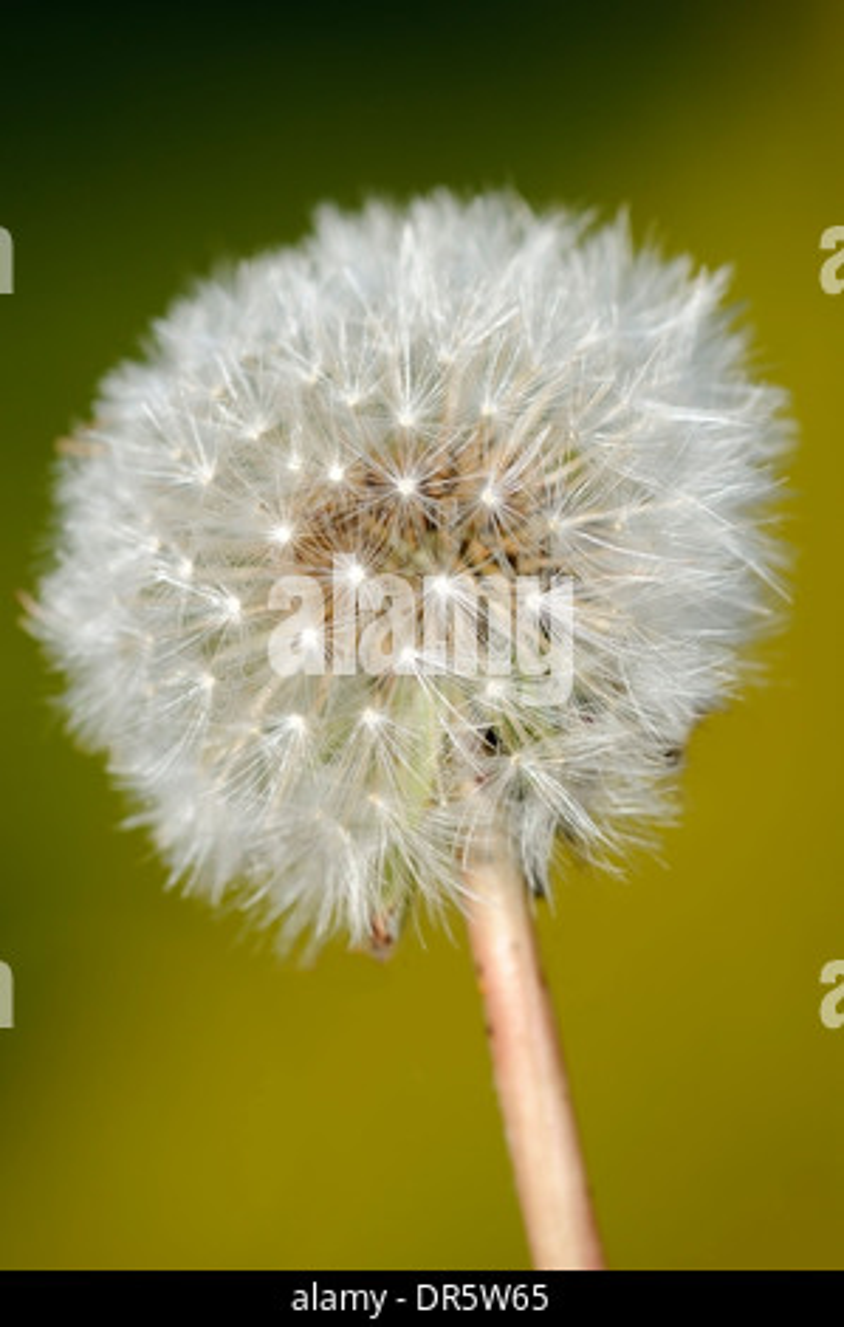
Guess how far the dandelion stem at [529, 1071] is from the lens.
Estimated at 133 mm.
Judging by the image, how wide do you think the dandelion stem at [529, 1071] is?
4 mm, roughly.
